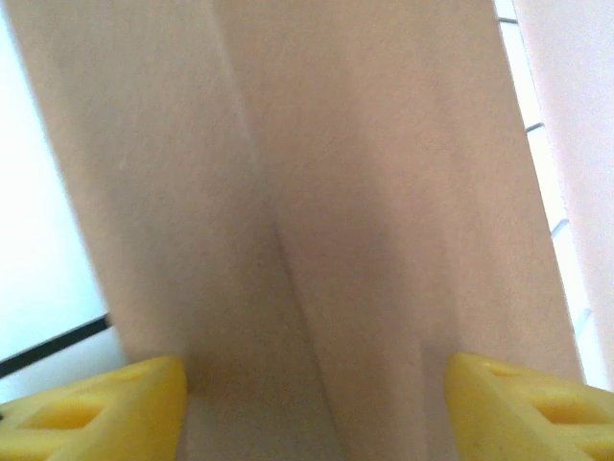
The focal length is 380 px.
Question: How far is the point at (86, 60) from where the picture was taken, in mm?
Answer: Approximately 86 mm

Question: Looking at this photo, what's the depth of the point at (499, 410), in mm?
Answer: Approximately 66 mm

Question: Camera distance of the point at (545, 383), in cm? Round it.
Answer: Approximately 7 cm

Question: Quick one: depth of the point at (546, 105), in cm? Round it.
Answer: Approximately 39 cm

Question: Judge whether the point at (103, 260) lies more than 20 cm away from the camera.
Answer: Nope

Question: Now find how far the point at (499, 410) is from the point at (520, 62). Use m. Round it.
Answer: Approximately 0.38 m

